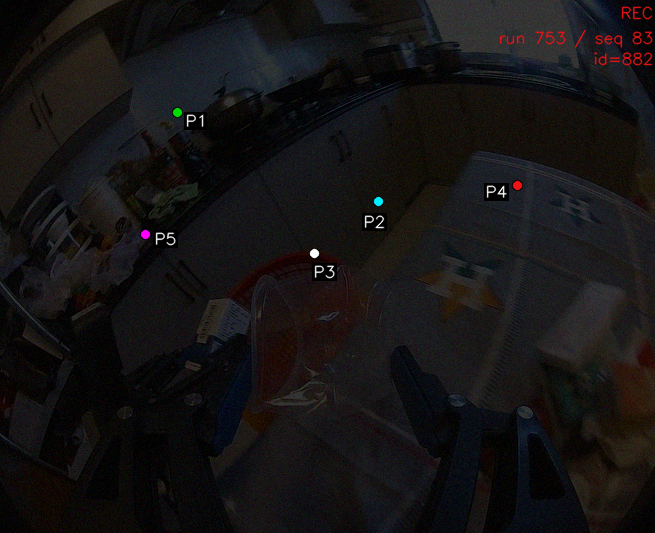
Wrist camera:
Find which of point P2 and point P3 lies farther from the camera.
Of point P2 and point P3, the more remote from the camera is point P2.

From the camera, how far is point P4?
Point P4 is at a depth of 297 millimetres.

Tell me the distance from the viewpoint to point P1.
The distance from the camera to point P1 is 830 millimetres.

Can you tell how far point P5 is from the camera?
Point P5 sits 616 millimetres from the camera.

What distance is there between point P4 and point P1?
Going straight from point P4 to point P1 covers 1307 millimetres.

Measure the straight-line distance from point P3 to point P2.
A string stretched from point P3 to point P2 would measure 1014 millimetres.

